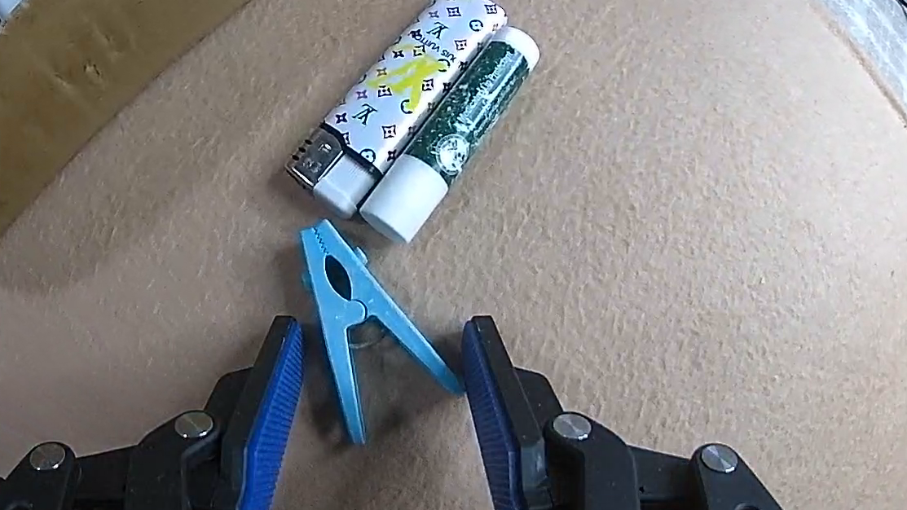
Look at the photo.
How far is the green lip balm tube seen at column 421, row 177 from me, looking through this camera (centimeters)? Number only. 12.4
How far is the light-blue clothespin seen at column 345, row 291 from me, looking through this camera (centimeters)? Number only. 12.2
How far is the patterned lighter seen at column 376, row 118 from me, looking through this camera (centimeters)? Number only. 13.4
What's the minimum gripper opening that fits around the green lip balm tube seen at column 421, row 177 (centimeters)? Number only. 1.5
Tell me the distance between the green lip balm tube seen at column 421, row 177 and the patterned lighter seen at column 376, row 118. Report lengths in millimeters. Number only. 22
